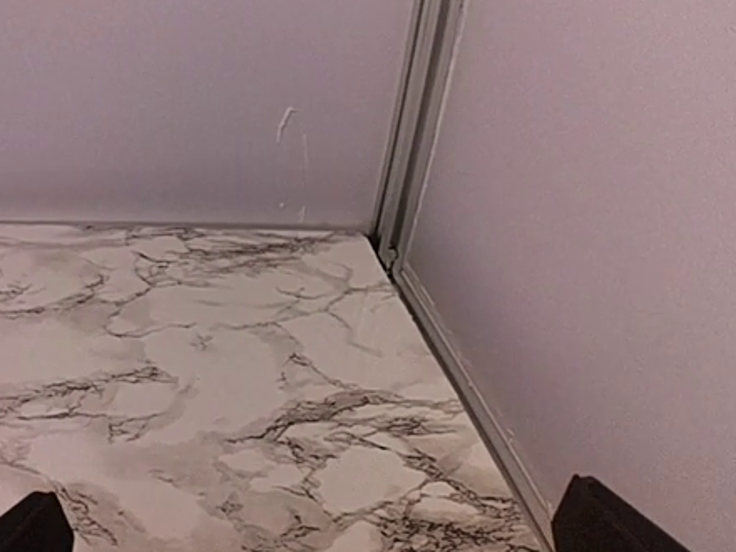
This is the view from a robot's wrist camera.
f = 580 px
### Between the surface at (208,188) and the surface at (417,424), what's closest to the camera?
surface at (417,424)

### Say the depth of the surface at (273,539). Give it in m.
0.237

### How far is the surface at (318,358) from me, looking through this camera? Give it in m.
0.353

### Find the depth of the surface at (186,465). Give it in m.
0.261

### What's the as-the-crow-flies distance from the surface at (119,127) to the surface at (186,465)? Give it in m.
0.297

### Tell me if the surface at (119,127) is nearer to the camera than 0.3 metres.
No

### How far away does the surface at (502,420) sit from the point where this was shot? Give it in m.
0.349

### What is the distance between the surface at (273,539) and the surface at (318,358), measured point to point? Give it in m.
0.134

